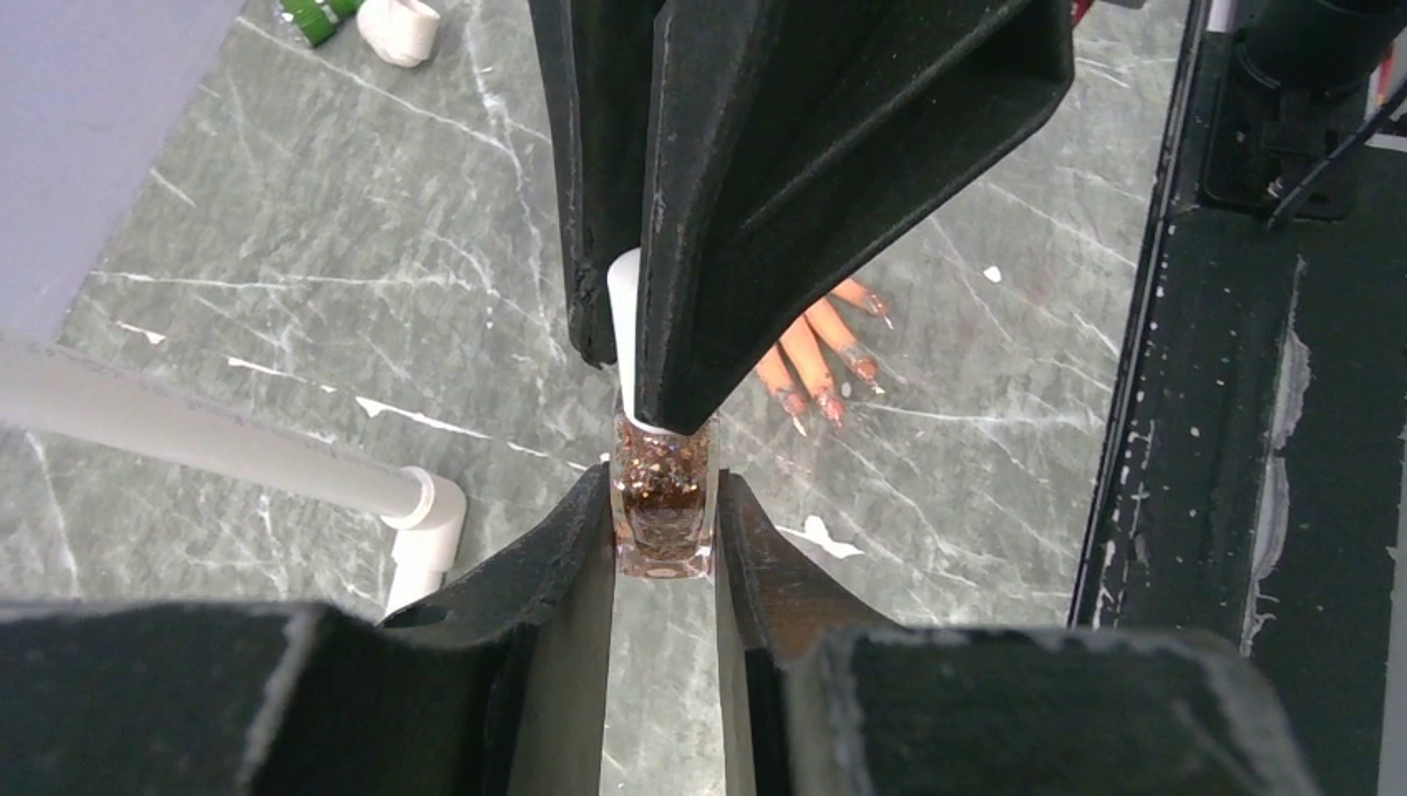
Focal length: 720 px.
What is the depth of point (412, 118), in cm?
52.3
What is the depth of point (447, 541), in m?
0.395
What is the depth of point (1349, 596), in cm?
32.3
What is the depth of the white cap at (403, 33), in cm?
53.8
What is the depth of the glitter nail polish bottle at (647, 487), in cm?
13.8
